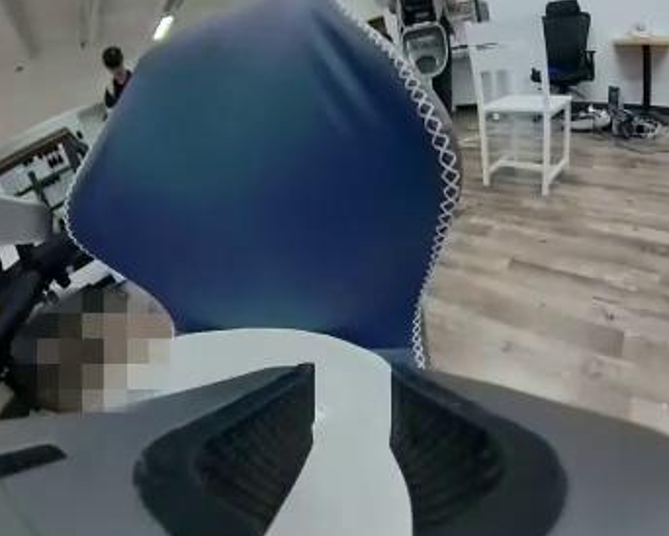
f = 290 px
(1) Distance of the blue backrest at (259, 184) from the lens?
A) 39 centimetres
B) 58 centimetres
C) 26 centimetres
D) 87 centimetres
Solution: C
(2) I need the actual distance from the blue backrest at (259, 184) to the white chair at (523, 106), not the on-screen one.
A) 262 centimetres
B) 138 centimetres
Solution: B
(3) Estimate how far from the lens the spot at (133, 34) is.
A) 753 centimetres
B) 2749 centimetres
C) 1439 centimetres
D) 394 centimetres
Solution: D
(4) Could you estimate how far the spot at (355, 339) is from the camera?
A) 19 centimetres
B) 54 centimetres
C) 32 centimetres
D) 11 centimetres
Solution: C
(5) Depth to the spot at (519, 110), please.
A) 58 centimetres
B) 105 centimetres
C) 32 centimetres
Solution: B
